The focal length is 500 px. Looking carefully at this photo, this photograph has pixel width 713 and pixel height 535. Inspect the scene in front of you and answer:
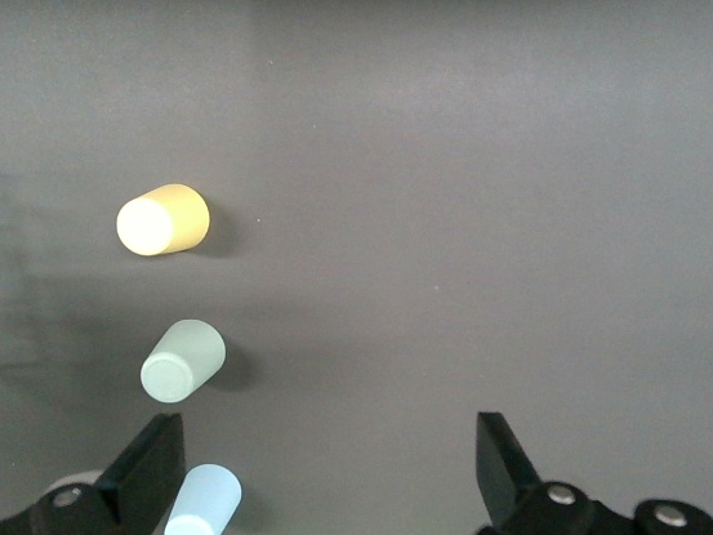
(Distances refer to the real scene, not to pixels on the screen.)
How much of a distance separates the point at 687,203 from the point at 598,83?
16.9 cm

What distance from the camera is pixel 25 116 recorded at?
543 mm

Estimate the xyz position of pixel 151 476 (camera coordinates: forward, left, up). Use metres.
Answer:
(0.129, 0.053, -0.054)

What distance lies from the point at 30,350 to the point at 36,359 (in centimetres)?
1.3

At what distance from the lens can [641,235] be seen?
1.837 feet

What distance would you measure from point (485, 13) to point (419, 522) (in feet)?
2.004

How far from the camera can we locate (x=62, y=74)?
53.2 cm

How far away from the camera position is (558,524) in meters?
0.096

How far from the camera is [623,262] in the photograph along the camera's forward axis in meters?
0.567

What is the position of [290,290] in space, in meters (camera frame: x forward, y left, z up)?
(0.582, 0.077, -0.027)

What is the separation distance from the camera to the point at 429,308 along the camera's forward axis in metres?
0.584

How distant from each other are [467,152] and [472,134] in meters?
0.020

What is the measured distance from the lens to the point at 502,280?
0.574 m

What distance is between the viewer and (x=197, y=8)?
0.515m

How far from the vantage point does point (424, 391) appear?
1.990ft

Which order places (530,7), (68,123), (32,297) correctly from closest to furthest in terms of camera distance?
1. (530,7)
2. (68,123)
3. (32,297)

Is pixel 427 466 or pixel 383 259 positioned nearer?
pixel 383 259

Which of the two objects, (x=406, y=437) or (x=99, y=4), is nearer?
(x=99, y=4)

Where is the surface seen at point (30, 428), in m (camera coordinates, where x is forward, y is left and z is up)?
(0.628, 0.413, -0.204)

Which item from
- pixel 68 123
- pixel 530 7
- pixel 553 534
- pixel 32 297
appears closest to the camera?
pixel 553 534

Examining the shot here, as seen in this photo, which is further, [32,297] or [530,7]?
[32,297]

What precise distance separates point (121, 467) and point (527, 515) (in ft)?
0.301

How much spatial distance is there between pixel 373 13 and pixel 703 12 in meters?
0.341
